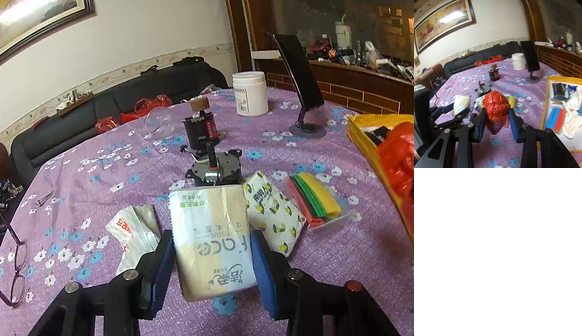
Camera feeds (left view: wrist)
What's the range from the camera to the purple flowered tablecloth seen at (101, 171)? Round it. Spell it out.
Forty centimetres.
which one is more distant the surface at (327, 253) or the white plastic jar seen at (250, 93)
The white plastic jar seen at (250, 93).
When you look at this picture and think about how far things are from the camera, which would you say is nearer, the surface at (197, 7) or the round stand seen at (308, 130)?
The round stand seen at (308, 130).
distance camera the surface at (321, 33)
Round it. Spell it out.
Ninety-six centimetres.
In the actual world, the surface at (197, 7) is how far from the round stand seen at (308, 130)? Round it. Spell it out.
One hundred eighty centimetres.
is the surface at (245, 267) further away than 5 centimetres from cam
Return a boolean.
True
